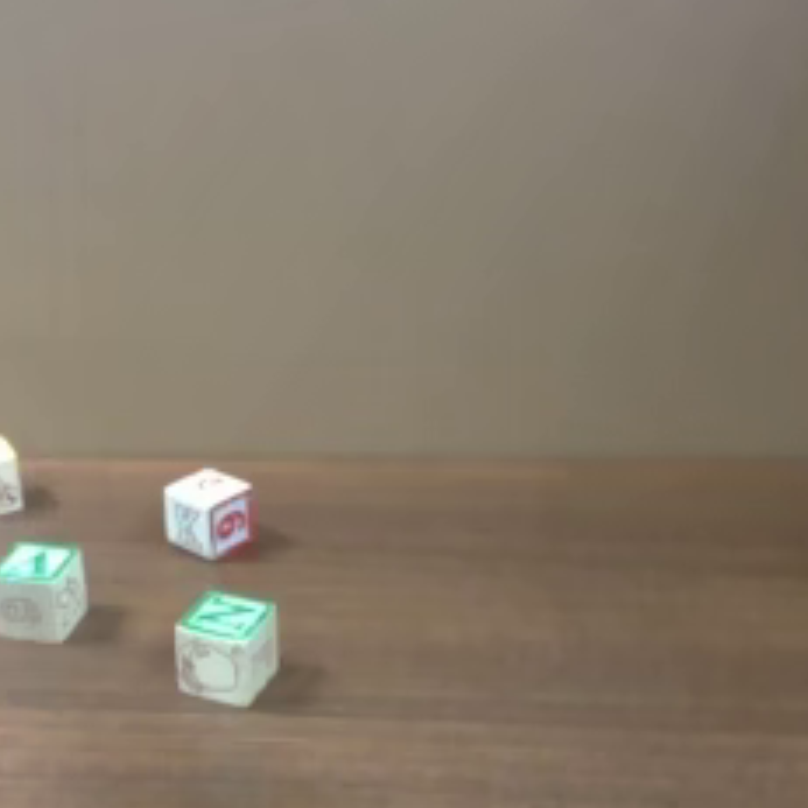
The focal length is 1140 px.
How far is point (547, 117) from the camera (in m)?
0.568
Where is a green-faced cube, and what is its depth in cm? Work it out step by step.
Pixel: (36, 585)
Edge pixels: (38, 543), (38, 638)
Size in the image = 638 - 543 = 95 px
Real size ≈ 3.9 cm
Depth = focal length * real size / size in the image = 1140 * 3.9 / 95 = 46.8 cm
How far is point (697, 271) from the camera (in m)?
0.601
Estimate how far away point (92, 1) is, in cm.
54.5
